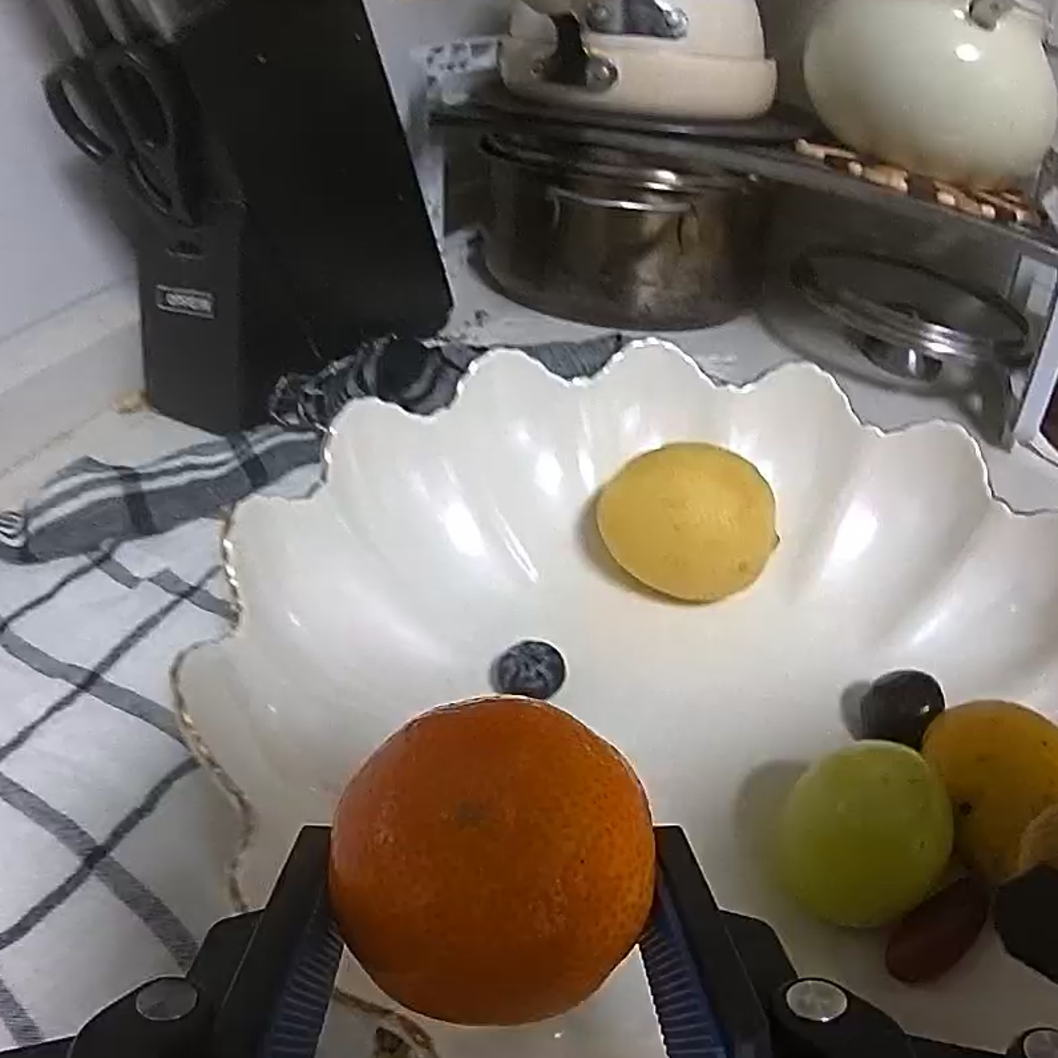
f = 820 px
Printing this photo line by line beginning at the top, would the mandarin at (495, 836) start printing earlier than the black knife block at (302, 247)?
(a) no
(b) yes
a
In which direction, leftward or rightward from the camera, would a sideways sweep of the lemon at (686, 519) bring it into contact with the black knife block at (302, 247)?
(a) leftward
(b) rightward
a
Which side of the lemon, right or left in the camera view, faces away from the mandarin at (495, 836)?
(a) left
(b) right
b
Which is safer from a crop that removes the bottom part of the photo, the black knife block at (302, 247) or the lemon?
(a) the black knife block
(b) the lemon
a
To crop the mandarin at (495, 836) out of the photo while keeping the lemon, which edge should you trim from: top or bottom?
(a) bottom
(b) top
a
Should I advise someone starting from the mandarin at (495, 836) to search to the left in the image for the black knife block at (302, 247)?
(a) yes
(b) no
a
